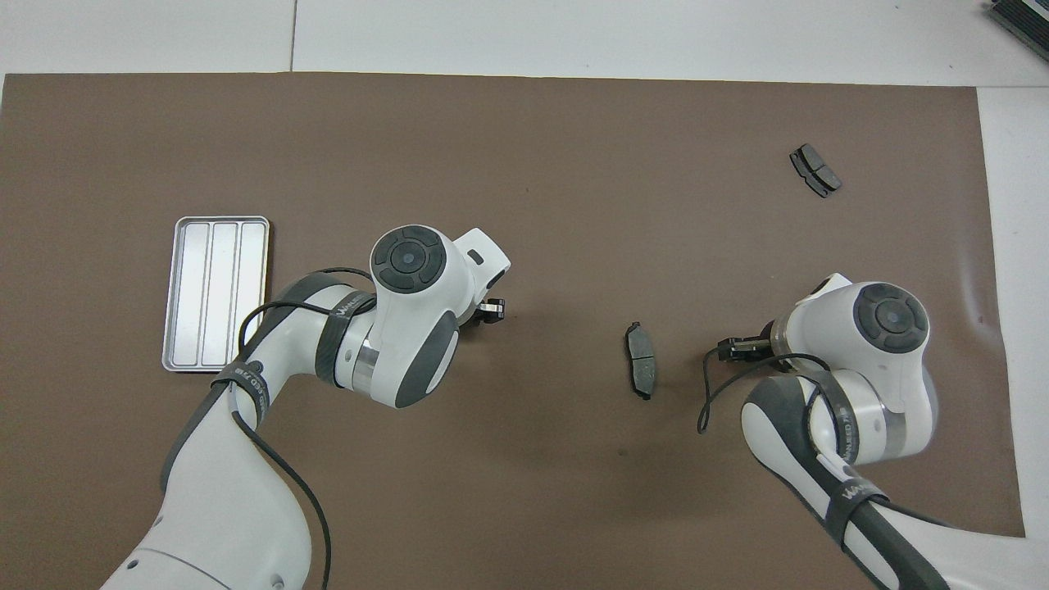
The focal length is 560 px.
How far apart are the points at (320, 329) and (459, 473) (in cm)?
39.7
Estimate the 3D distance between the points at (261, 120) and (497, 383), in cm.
57.8
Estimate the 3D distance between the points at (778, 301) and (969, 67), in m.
0.527
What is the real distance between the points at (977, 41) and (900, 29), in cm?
13.0
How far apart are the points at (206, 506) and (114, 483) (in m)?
0.604
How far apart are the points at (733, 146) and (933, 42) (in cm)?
38.8
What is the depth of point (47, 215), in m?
0.893
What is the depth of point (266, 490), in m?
0.402
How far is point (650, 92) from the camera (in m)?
0.928
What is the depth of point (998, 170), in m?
0.916
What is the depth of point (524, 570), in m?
0.824
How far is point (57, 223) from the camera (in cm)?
89.1
